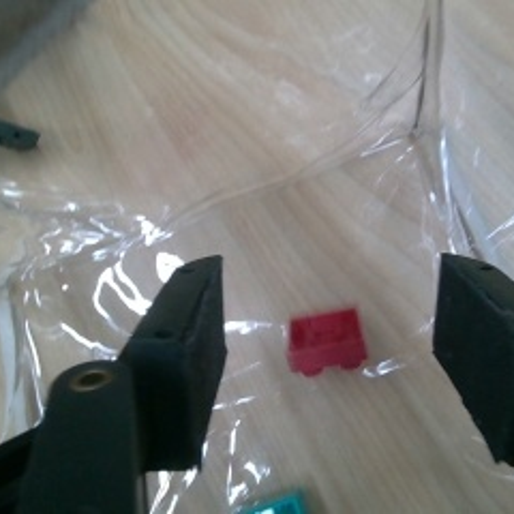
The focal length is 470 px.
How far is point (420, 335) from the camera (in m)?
0.217
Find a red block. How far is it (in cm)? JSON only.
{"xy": [324, 339], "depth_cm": 20.2}
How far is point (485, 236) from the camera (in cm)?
22.4
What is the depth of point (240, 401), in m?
0.221
